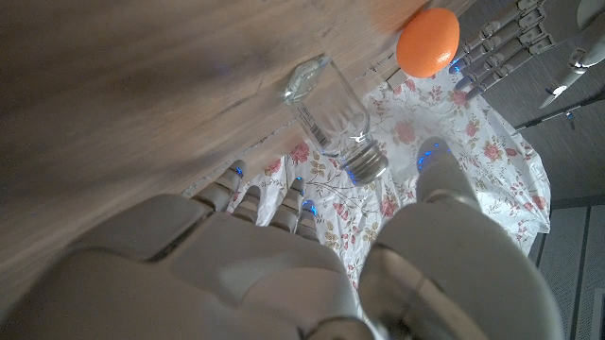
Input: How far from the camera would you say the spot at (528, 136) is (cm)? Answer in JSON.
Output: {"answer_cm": 161.5}
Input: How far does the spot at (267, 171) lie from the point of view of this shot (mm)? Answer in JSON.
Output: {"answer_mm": 536}
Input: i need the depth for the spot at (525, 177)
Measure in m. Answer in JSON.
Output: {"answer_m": 0.871}
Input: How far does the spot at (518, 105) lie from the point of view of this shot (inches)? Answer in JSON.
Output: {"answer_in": 61.8}
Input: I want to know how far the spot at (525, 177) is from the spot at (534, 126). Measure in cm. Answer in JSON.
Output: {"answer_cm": 111.0}
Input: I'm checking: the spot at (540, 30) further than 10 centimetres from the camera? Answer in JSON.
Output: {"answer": true}
